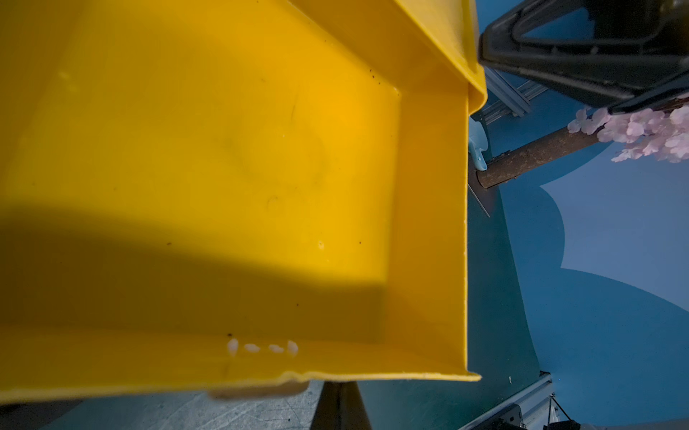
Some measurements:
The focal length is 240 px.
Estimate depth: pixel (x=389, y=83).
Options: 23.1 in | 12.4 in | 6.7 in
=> 6.7 in
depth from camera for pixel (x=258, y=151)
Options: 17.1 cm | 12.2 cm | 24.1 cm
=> 12.2 cm
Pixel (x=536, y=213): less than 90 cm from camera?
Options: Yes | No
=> Yes
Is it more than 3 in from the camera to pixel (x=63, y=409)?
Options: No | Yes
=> Yes
